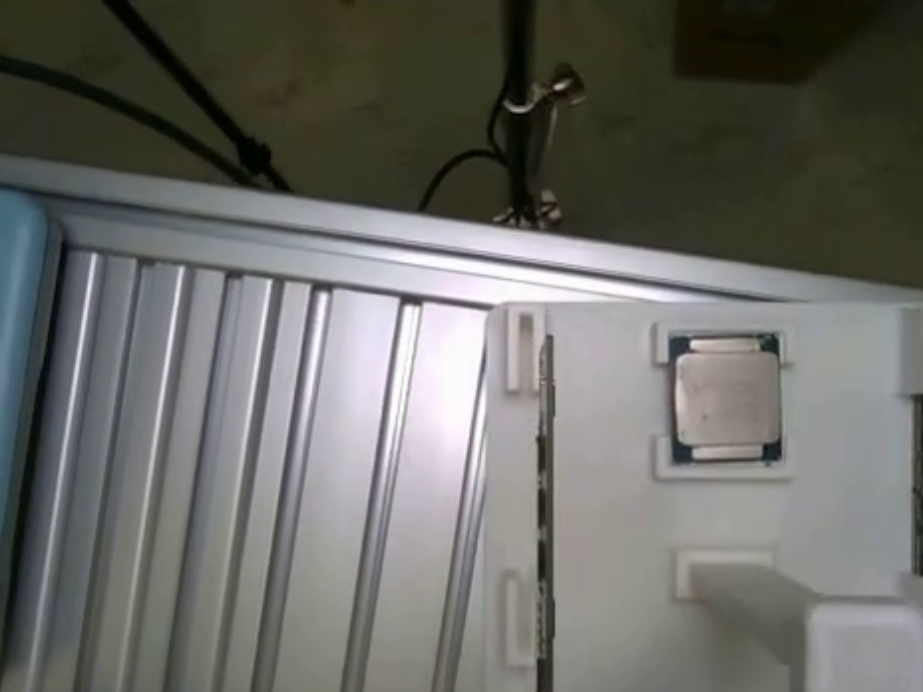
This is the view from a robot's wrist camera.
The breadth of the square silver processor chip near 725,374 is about four centimetres.
